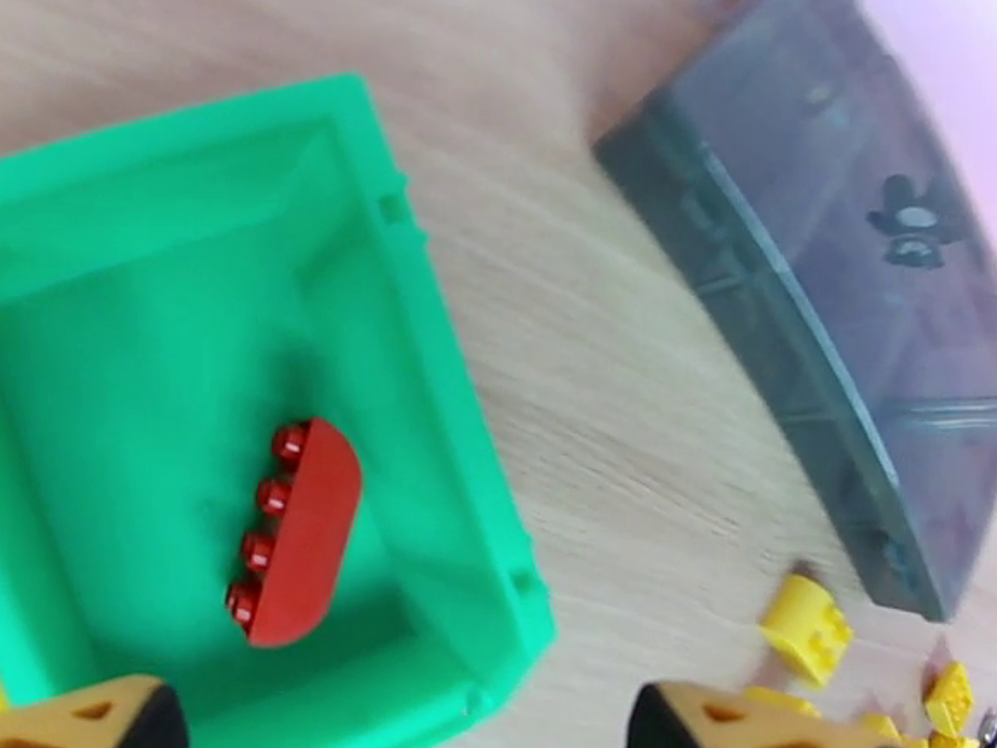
(1) If the red brick @ (299, 532) were shoved to the left across the picture, would it head toward the middle or the edge?
Solution: the edge
(2) With the camera turning leftward, would whatever is at the centre of the current view leave the shot later or earlier than the red brick @ (299, 532)?
Solution: earlier
